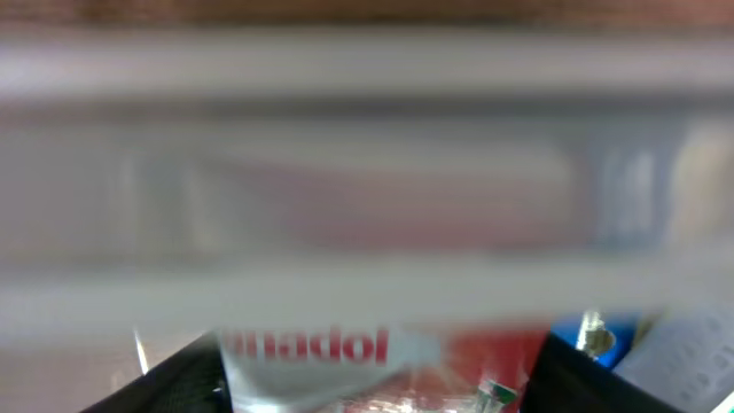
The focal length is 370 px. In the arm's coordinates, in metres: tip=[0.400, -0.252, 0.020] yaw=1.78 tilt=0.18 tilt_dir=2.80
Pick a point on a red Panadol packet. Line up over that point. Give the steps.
Red Panadol packet: at (416, 368)
Spot straight below the gripper: (361, 297)
Gap right in the picture ~ 0.008 m
Gap up in the picture ~ 0.012 m, ignoring height (the point only appears below the landing spot because of the viewpoint)
Picture right, in the arm's axes = (cos(yaw), sin(yaw)) = (cos(1.78), sin(1.78)) = (-0.208, 0.978)
Picture up, in the arm's axes = (-sin(yaw), cos(yaw)) = (-0.978, -0.208)
Move = gap right * picture right + gap up * picture up = 0.008 * (-0.208, 0.978) + 0.012 * (-0.978, -0.208) = (-0.013, 0.005) m
New position = tip + move = (0.400, -0.252) + (-0.013, 0.005) = (0.387, -0.247) m
Distance to move = sqrt((-0.013)**2 + 0.005**2) = 0.014 m
Lined up already (within 0.02 m)? 0.014 < 0.02, so yes
